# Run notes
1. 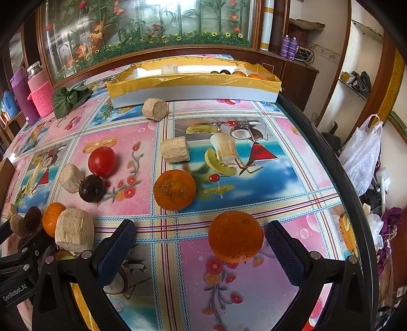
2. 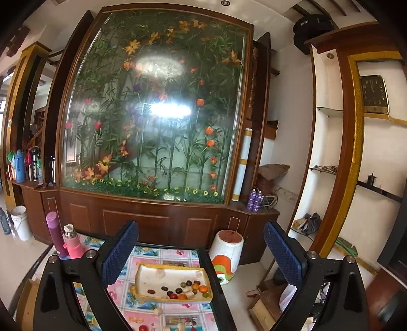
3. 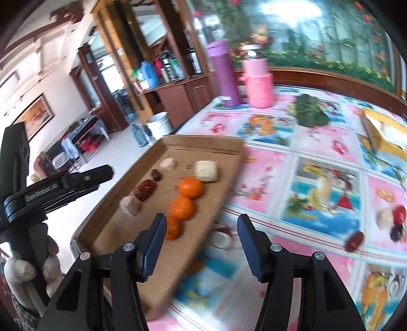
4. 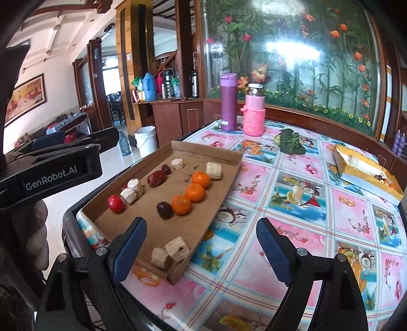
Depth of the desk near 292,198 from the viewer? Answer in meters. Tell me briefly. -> Roughly 0.268 meters.
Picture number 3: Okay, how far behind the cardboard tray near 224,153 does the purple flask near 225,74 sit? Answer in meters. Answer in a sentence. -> The purple flask near 225,74 is 0.089 meters farther back.
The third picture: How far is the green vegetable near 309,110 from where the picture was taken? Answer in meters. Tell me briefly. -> Roughly 0.271 meters.
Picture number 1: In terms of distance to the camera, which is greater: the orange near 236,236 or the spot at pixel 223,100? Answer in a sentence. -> The spot at pixel 223,100 lies farther out.
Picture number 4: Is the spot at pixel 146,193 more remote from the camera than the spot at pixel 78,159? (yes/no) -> yes
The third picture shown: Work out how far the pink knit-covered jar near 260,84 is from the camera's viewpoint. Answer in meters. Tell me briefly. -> 0.341 meters or so.
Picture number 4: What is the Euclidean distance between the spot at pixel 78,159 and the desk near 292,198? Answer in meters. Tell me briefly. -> Roughly 0.324 meters in a straight line.
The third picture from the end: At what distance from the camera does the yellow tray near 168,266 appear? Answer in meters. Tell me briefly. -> 0.598 meters, roughly.
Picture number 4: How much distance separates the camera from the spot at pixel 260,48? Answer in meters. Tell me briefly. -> Estimated at 0.944 meters.
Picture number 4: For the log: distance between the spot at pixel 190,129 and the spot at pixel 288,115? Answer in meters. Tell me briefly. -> 1.008 meters or so.
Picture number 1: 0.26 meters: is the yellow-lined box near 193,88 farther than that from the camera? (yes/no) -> no
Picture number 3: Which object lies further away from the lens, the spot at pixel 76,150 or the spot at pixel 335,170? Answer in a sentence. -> My answer is the spot at pixel 76,150.
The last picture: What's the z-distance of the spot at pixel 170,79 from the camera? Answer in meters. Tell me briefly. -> Looks like 1.597 meters.
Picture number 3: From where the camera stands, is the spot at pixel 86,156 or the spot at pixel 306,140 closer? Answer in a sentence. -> It's the spot at pixel 306,140.
